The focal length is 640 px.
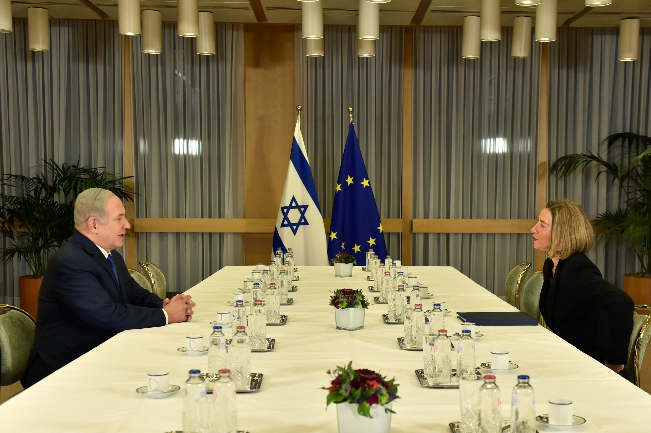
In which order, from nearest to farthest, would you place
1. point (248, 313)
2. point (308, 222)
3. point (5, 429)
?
point (5, 429), point (248, 313), point (308, 222)

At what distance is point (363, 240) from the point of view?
7016mm

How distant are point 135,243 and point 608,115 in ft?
18.5

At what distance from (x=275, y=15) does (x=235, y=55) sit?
30.0 inches

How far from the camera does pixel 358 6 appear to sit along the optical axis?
21.0 ft

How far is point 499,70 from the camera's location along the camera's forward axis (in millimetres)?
7430

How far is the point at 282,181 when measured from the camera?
7473 mm

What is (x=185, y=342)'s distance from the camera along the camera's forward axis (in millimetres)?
2729

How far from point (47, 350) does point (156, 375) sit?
1.24m

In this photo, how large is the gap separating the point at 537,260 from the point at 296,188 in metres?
2.98

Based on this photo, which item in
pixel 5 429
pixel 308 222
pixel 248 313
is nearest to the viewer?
pixel 5 429

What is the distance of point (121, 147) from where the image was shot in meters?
7.37

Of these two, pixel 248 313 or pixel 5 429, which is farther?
pixel 248 313

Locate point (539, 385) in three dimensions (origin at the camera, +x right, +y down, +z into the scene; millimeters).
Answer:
(702, 556, 2115)

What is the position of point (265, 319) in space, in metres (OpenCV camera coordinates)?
(-0.24, 0.42, 2.63)

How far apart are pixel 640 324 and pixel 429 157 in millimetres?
4688

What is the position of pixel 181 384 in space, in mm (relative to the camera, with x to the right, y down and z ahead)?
(-468, 548, 2092)

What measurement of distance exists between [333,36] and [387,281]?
14.8 ft

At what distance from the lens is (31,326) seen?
120 inches

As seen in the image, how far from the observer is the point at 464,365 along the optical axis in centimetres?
210

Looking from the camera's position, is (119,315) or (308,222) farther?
(308,222)

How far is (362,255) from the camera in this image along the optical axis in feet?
23.1

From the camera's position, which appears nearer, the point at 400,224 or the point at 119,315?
the point at 119,315
